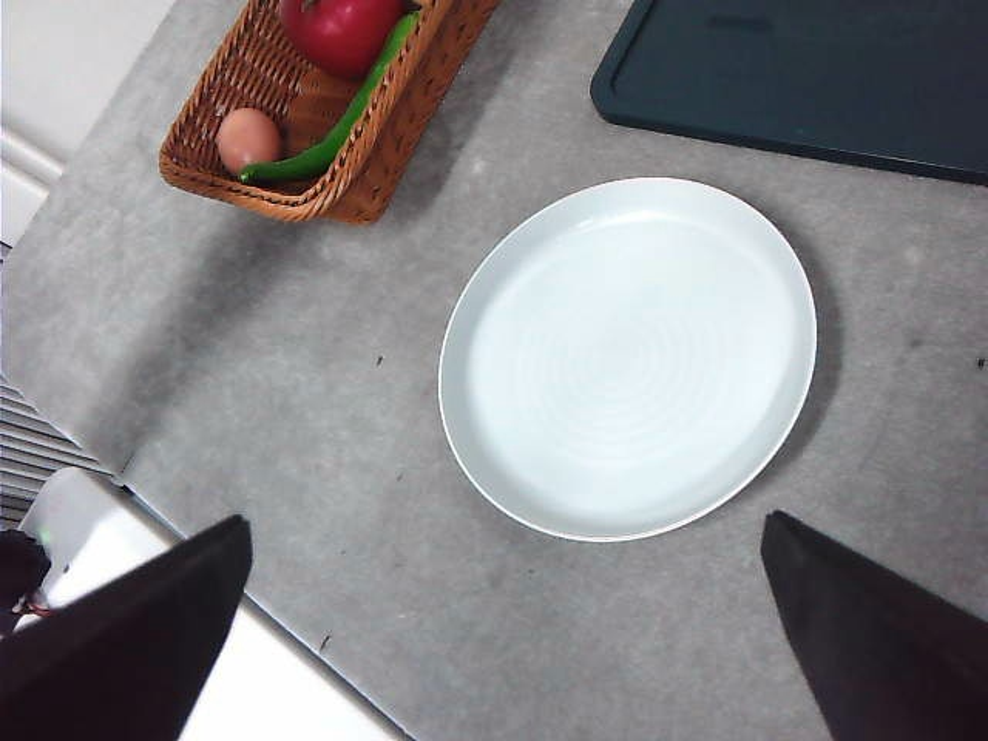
in my own camera frame should I move up or down so I'm pointing straight at the tomato at column 338, row 30
[A] down
[B] up
=> B
Camera distance of the white plate at column 630, row 354?
[A] 13in
[B] 8in
=> A
For this image, determine the depth of the tomato at column 338, row 30.
[A] 37in
[B] 18in
[C] 72in
[D] 143in
=> B
aligned with the white plate at column 630, row 354 within 1.2in?
[A] No
[B] Yes
=> A
